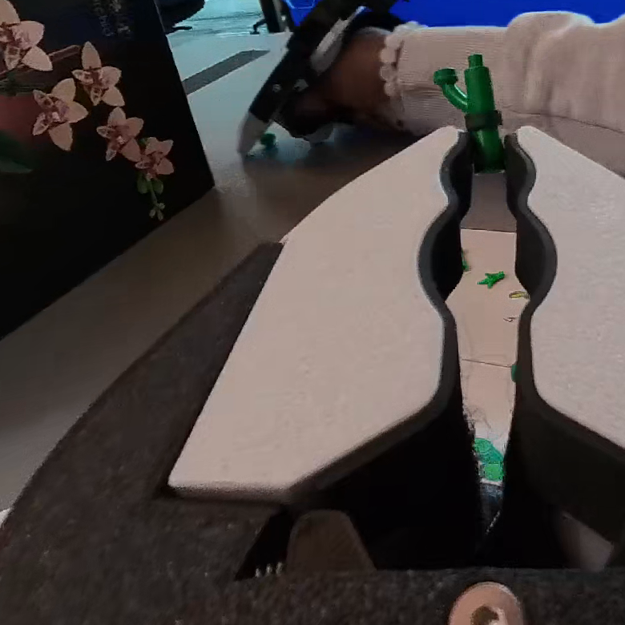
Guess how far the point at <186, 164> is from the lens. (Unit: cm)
Approx. 44.5 cm.

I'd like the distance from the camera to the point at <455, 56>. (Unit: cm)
Approx. 36.9 cm.

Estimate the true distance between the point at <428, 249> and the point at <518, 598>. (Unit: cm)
Approx. 5.0 cm.

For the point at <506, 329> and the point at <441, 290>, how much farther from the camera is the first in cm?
Approx. 17.0 cm.

